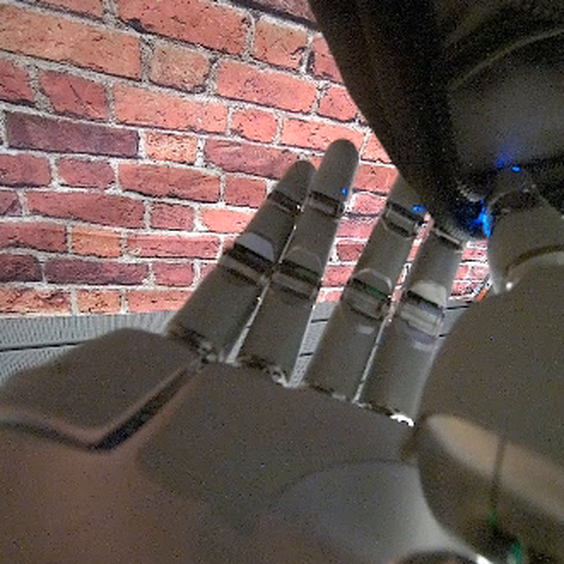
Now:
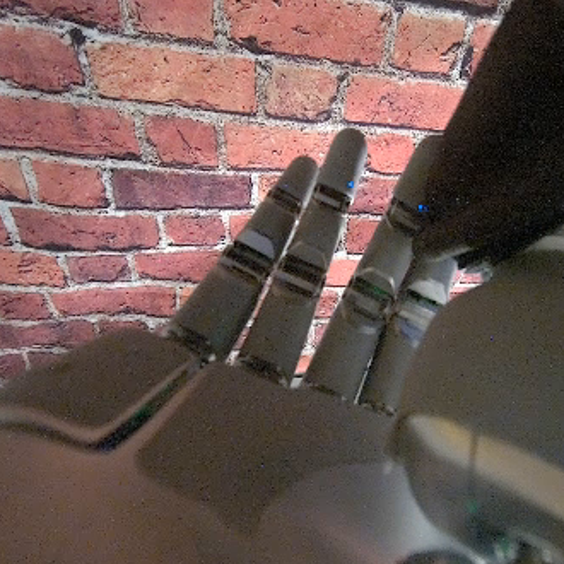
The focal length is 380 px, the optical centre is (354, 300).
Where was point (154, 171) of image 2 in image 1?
[47, 118]
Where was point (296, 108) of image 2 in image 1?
[176, 79]
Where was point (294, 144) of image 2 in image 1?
[175, 108]
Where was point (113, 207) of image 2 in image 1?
[6, 146]
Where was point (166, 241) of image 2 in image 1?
[58, 182]
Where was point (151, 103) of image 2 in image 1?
[45, 60]
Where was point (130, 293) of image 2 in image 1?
[20, 228]
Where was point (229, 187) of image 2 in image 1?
[118, 138]
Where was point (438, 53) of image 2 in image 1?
[288, 53]
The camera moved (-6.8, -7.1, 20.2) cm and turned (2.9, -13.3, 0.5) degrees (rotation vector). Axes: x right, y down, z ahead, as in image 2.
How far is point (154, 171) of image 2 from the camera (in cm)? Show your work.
In image 1: (47, 118)
Lens distortion: small, but non-square pixels can throw off triangulation
Estimated depth ≈ 51.4 cm
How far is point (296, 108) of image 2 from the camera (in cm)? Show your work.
In image 1: (176, 79)
Lens distortion: small, but non-square pixels can throw off triangulation
Estimated depth ≈ 49.3 cm
